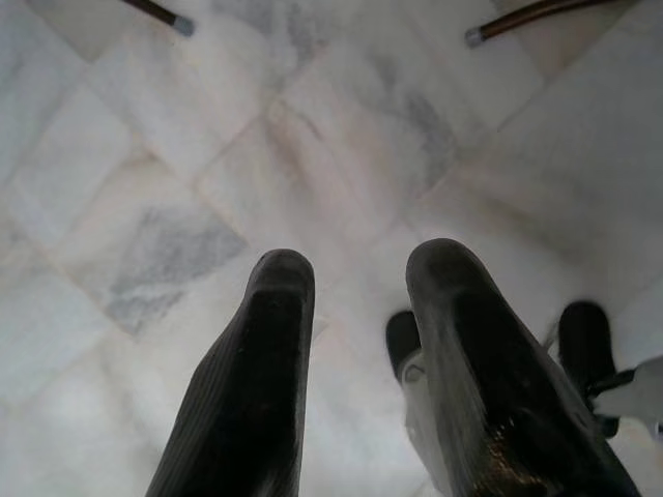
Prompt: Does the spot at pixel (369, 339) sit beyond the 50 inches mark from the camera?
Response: No

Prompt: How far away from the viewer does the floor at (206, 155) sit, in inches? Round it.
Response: Depth: 27 inches.

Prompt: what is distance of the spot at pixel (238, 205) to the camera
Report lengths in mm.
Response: The camera is 680 millimeters from the spot at pixel (238, 205).

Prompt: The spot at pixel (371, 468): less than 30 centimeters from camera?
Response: No

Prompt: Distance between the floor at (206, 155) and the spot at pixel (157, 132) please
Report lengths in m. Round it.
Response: roughly 0.09 meters

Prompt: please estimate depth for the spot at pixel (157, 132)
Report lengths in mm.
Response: Roughly 694 millimeters from the viewpoint.

